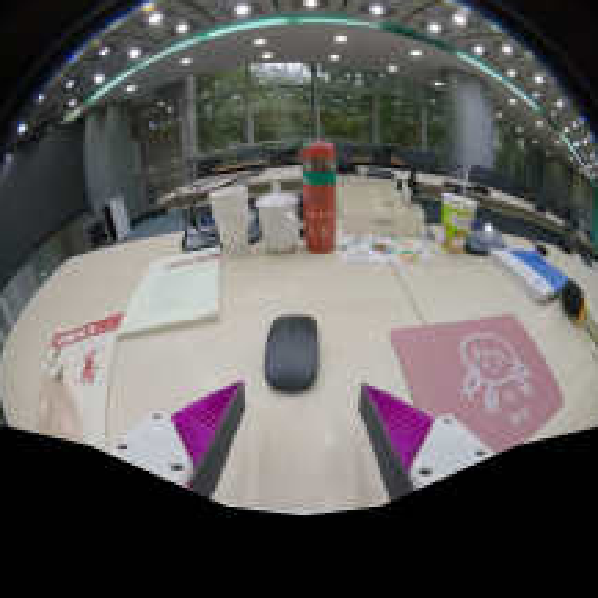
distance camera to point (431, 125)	154.7 in.
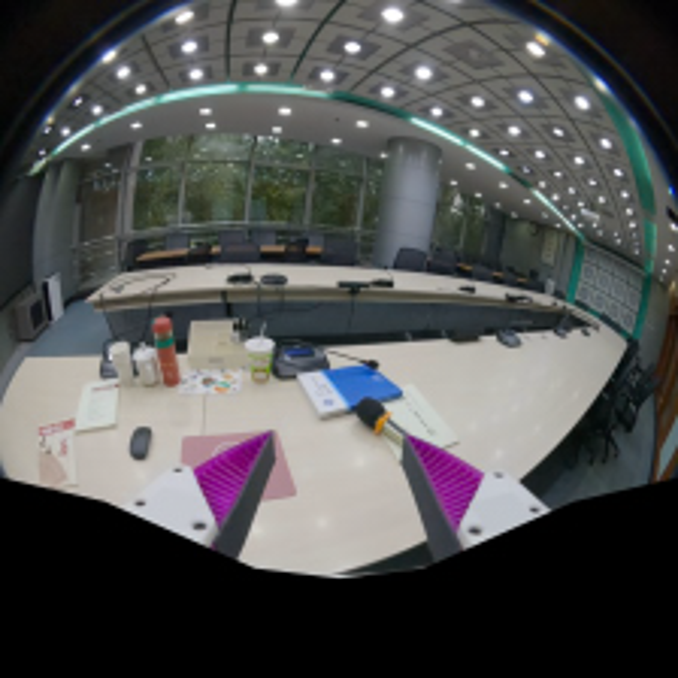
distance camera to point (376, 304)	99.3 in.
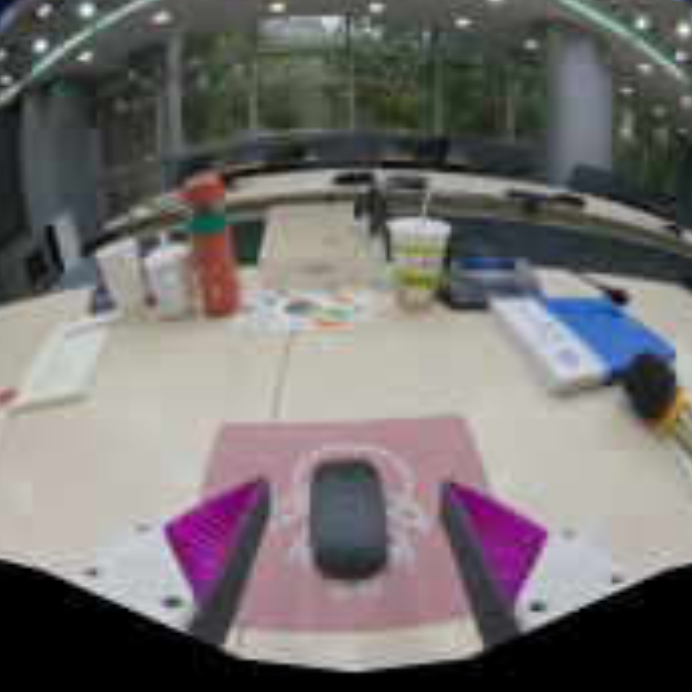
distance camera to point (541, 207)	60.4 in.
